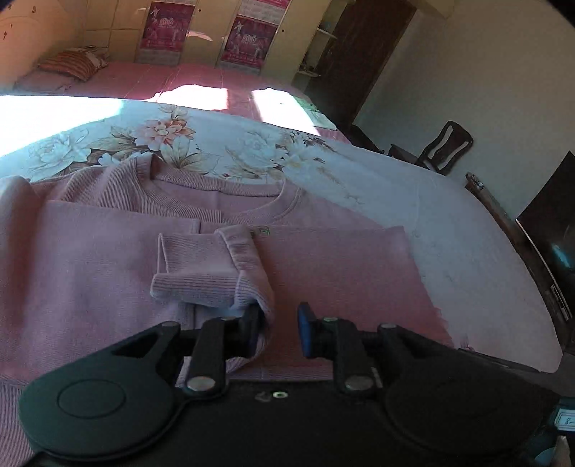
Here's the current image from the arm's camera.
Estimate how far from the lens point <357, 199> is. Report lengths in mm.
I'd say 401 millimeters.

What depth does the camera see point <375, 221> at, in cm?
Somewhere near 36.7 centimeters.

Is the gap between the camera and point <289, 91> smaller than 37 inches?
no

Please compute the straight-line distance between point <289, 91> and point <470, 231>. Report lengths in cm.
Around 159.9 centimeters.

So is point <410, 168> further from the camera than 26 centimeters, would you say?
yes

